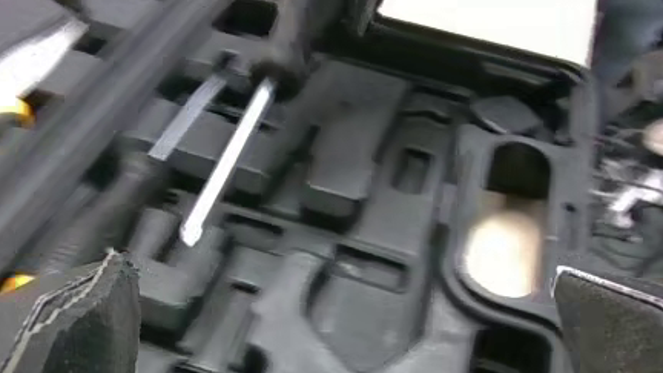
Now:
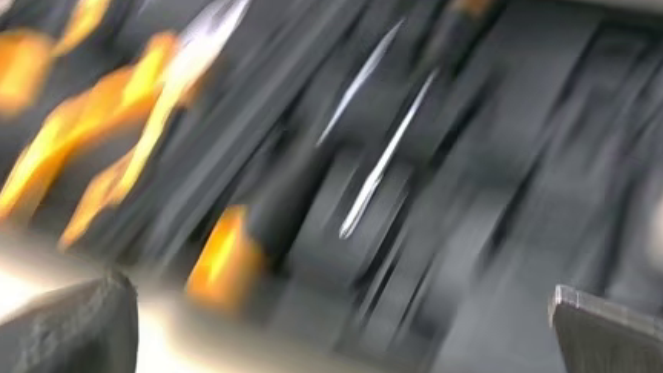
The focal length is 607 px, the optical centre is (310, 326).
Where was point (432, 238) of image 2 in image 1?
[254, 280]
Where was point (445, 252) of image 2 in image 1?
[269, 294]
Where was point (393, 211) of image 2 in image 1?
[215, 253]
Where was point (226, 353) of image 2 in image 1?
out of view
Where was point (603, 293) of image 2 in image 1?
[423, 331]
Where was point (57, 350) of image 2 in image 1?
on the gripper
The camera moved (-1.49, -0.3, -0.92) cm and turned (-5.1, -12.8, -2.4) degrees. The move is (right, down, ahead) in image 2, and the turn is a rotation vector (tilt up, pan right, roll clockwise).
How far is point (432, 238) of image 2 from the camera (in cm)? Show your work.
In image 1: (254, 280)
Lens distortion: small
With the camera's turn undone = (254, 280) rotated by (5.1, 12.8, 2.4) degrees = (394, 225)
Shift in x = 394 − 432 = -38 px
Pixels from centre = 394 − 310 = 84 px
Depth = (focal length × move right − pixels from centre × move ahead) ÷ shift = (607 × (-1.49) − 84 × (-0.92)) ÷ (-38) = (-904.43 − (-77.28)) ÷ (-38) = -827.15 ÷ (-38) = 21.8 cm
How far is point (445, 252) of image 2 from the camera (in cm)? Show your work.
In image 1: (269, 294)
Lens distortion: small
With the camera's turn undone = (269, 294) rotated by (5.1, 12.8, 2.4) degrees = (408, 240)
Shift in x = 408 − 445 = -37 px
Pixels from centre = 408 − 310 = 98 px
Depth = (focal length × move right − pixels from centre × move ahead) ÷ shift = (607 × (-1.49) − 98 × (-0.92)) ÷ (-37) = (-904.43 − (-90.16)) ÷ (-37) = -814.27 ÷ (-37) = 22.0 cm
